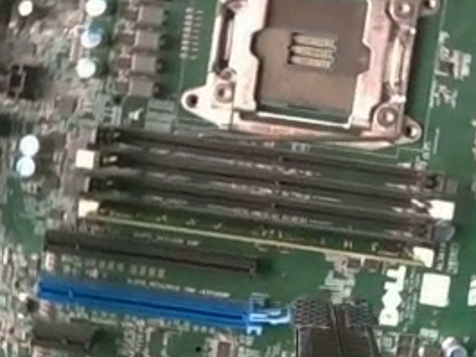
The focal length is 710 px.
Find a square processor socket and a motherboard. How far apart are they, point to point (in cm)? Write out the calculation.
Square processor socket: pixel (313, 40), depth ≈ 30.6 cm
Motherboard: pixel (268, 81), depth ≈ 30.5 cm
Difference across the image ≈ 2.6 cm
Depth difference = 30.6 - 30.5 = 0.1 cm
Distance = √(difference across the image² + depth difference²) = √(2.6² + 0.1²) = 2.6 cm
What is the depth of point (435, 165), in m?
0.310
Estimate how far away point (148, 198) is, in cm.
30.6
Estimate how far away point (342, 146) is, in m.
0.309
